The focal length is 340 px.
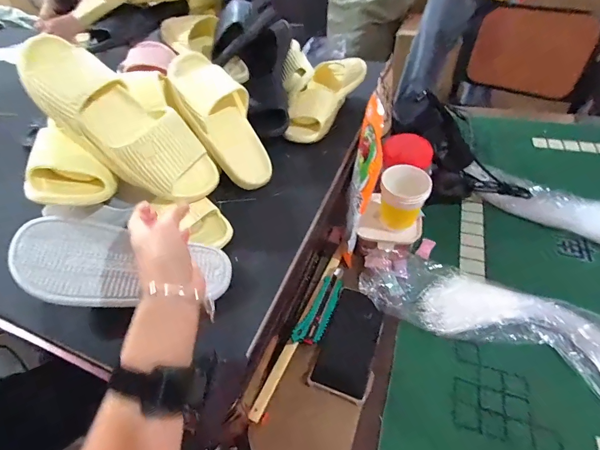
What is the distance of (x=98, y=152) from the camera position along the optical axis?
45.8 cm

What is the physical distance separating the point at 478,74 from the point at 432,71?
0.177m

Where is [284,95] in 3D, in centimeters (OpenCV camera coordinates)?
(-3.4, -26.2, 68.1)

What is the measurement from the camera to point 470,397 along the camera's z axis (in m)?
0.444

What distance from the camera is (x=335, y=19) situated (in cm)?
213.9

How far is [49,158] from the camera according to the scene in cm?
44.0

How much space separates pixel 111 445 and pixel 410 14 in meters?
2.307

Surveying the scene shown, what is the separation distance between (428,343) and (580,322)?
0.200 meters

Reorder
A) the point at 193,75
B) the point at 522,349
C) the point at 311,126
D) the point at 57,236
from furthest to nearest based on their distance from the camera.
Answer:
the point at 311,126, the point at 193,75, the point at 522,349, the point at 57,236

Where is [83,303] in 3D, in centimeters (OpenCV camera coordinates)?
(-26.4, 9.5, 39.8)

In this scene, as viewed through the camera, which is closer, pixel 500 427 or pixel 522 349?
pixel 500 427

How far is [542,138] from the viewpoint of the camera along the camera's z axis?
0.828 meters

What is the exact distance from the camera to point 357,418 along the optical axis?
43.7 cm

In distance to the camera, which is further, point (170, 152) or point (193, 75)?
point (193, 75)

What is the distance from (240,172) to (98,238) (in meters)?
0.236

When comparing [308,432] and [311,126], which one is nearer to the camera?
[308,432]

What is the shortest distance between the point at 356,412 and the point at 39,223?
0.475m

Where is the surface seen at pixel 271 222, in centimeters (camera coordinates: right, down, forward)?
(-5.3, -0.5, 59.9)

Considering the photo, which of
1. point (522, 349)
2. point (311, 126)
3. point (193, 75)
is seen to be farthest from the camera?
point (311, 126)

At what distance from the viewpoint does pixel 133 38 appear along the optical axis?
78.8 cm

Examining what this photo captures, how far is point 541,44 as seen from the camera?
1222mm

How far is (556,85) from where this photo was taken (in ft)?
4.150

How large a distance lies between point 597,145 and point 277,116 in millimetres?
724
